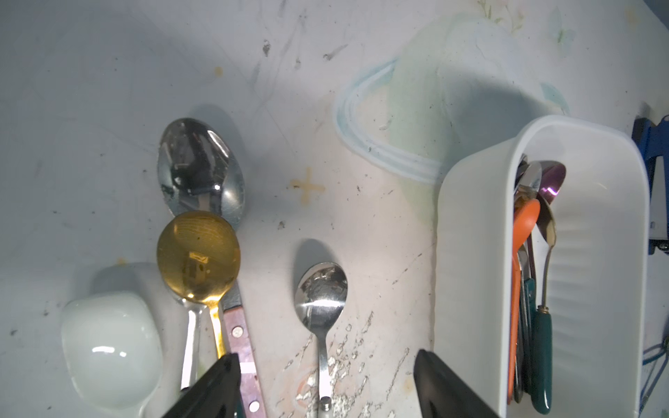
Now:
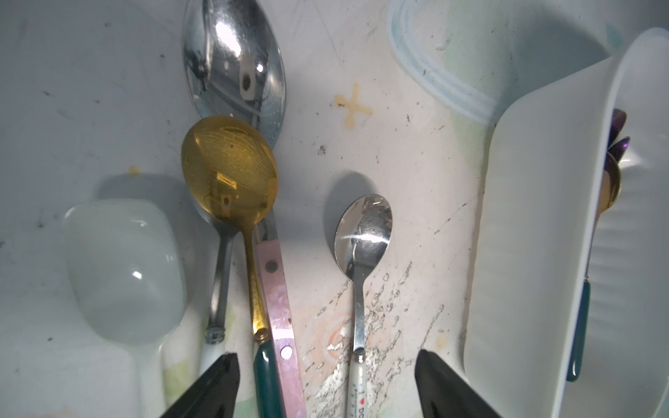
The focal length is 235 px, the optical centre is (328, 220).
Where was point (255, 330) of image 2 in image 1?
hidden
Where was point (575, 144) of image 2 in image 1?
[489, 213]
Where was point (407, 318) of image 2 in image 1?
[373, 364]
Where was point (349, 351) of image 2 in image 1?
[317, 399]
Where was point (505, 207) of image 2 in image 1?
[451, 259]
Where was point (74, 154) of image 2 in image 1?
[74, 255]
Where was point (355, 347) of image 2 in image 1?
[321, 396]
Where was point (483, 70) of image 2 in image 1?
[425, 139]
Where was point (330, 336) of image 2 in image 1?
[298, 387]
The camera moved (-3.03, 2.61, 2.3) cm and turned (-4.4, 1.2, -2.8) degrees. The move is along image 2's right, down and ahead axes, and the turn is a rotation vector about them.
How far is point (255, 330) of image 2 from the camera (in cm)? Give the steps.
In image 1: hidden, so can't triangulate
Depth ≈ 11.7 cm
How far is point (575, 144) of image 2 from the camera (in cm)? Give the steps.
In image 1: (489, 213)
Lens distortion: small
Corrected for the turn = (489, 213) rotated by (4.4, -1.2, 2.8) degrees = (483, 203)
Parallax in x = 483 - 575 = -92 px
Pixels from centre = 483 - 328 = 155 px
Depth = (focal length · move right - pixels from centre · move ahead) / parallax = (235 · (-3.03) - 155 · 2.3) / (-92) = (-712.05 - 356.5) / (-92) = -1068.55 / (-92) = 11.6 cm
